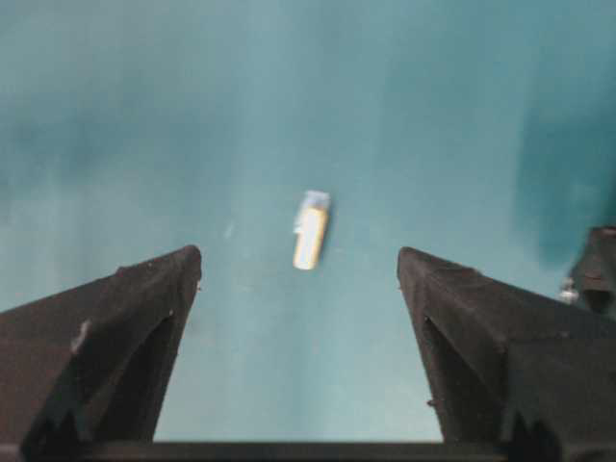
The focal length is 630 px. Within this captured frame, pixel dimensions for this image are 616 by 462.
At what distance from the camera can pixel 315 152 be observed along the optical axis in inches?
9.46

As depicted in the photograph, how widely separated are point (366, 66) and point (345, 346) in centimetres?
11.3

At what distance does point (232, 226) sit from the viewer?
0.817ft

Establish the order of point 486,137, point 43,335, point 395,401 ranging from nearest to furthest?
point 43,335
point 486,137
point 395,401

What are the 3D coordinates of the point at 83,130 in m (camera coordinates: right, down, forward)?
(-0.085, -0.042, 0.240)

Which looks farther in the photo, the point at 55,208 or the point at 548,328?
the point at 55,208

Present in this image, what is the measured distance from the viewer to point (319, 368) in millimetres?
264

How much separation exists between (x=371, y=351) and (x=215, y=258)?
0.248 ft

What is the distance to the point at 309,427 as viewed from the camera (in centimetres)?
27.2

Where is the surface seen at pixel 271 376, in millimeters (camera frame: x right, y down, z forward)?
(-14, 58, 266)

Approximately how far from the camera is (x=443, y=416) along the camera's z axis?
12.3 centimetres

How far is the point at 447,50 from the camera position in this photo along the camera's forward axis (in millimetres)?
229

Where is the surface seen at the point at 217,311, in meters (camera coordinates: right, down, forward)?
(-0.036, 0.030, 0.259)

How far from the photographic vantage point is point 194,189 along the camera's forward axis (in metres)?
0.24

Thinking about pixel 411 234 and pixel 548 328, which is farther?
pixel 411 234

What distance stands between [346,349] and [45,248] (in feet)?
0.43

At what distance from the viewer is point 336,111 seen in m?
0.24

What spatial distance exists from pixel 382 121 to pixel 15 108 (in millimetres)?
140

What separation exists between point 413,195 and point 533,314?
0.484 ft

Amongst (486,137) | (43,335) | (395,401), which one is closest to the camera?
(43,335)

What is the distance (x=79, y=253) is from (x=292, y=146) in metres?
0.10

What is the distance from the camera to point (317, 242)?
242 millimetres

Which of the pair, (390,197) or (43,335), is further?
(390,197)
